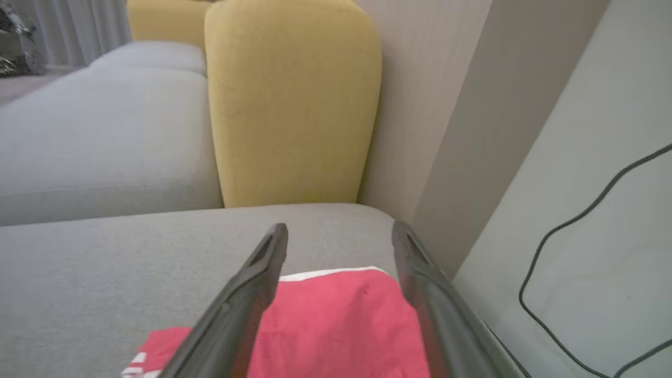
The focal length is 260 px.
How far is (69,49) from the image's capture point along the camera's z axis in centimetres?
247.5

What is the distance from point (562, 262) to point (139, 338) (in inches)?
24.36

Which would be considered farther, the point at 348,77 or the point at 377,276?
the point at 348,77

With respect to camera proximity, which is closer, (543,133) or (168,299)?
(168,299)

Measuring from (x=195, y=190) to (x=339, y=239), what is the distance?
34.8 cm

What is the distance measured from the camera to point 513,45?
1.178 feet

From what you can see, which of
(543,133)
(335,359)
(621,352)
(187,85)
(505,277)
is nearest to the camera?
(335,359)

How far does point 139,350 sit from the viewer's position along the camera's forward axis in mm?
202

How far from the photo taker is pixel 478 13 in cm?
32.8

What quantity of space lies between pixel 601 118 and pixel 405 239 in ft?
1.748

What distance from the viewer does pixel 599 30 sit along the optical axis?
0.394 metres

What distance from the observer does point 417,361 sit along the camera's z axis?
0.612 feet

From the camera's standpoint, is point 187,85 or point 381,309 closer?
point 381,309

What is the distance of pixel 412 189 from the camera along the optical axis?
485 millimetres

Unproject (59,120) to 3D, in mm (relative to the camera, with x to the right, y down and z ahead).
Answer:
(-645, -209, 570)

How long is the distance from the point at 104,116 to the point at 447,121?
0.790 meters

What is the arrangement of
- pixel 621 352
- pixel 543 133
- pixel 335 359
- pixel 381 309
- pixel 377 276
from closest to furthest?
pixel 335 359, pixel 381 309, pixel 377 276, pixel 621 352, pixel 543 133

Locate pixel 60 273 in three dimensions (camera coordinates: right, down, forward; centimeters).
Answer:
(-28.2, 6.5, 25.2)

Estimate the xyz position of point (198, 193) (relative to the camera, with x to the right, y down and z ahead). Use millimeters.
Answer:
(-290, -34, 541)

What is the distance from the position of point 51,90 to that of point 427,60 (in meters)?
1.081

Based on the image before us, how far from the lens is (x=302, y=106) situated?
44.6 centimetres

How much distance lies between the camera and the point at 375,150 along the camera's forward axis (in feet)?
1.880

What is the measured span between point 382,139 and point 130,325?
0.493 meters
